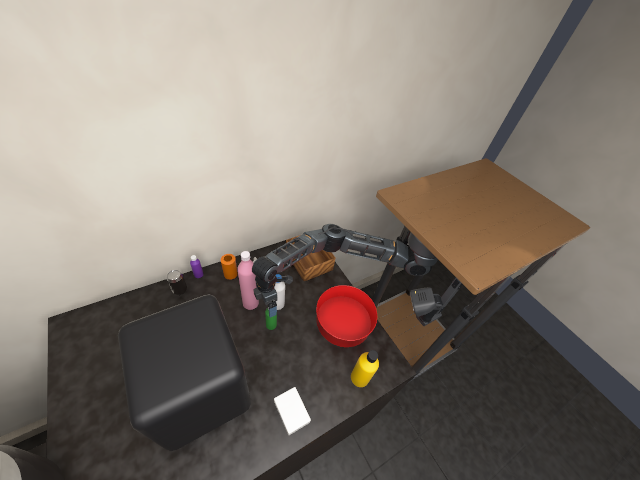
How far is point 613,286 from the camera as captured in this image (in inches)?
88.67

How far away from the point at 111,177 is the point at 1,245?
411 mm

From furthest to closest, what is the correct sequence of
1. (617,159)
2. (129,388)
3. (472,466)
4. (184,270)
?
1. (617,159)
2. (472,466)
3. (184,270)
4. (129,388)

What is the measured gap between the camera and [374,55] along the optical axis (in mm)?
1188

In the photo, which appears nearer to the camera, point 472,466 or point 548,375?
point 472,466

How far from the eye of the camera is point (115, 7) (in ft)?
2.43

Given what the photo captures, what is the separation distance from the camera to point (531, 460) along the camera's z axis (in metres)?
1.92

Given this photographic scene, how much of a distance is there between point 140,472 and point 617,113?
3.12m

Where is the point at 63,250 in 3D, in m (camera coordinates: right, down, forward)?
(-0.937, 0.038, 1.101)

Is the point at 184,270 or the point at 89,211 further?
the point at 184,270

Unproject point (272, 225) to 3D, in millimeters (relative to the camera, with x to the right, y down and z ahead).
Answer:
(-248, -76, 1574)

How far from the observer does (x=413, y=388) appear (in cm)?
214.0

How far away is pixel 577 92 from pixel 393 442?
2.67m

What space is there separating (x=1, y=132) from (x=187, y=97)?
480 mm

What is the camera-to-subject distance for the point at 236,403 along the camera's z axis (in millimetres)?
968

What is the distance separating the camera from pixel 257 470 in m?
1.00

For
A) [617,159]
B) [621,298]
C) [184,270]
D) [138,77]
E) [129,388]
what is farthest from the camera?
[621,298]

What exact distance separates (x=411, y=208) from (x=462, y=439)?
5.487 ft

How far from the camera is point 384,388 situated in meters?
1.22

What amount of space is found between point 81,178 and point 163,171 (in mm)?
239

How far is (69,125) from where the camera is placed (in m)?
0.86

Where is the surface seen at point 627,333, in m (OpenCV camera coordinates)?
(2.311, 0.703, 2.264)

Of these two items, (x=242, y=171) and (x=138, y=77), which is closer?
(x=138, y=77)
